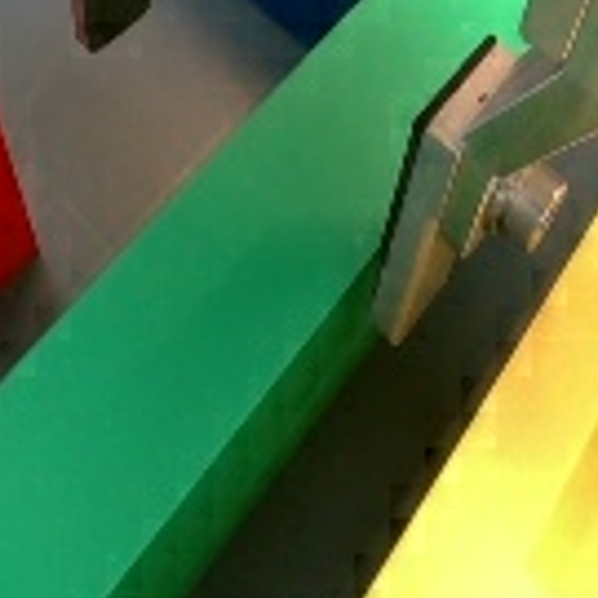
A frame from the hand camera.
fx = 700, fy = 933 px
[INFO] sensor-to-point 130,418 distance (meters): 0.122
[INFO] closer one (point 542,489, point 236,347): point 542,489
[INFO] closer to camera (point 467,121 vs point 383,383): point 467,121
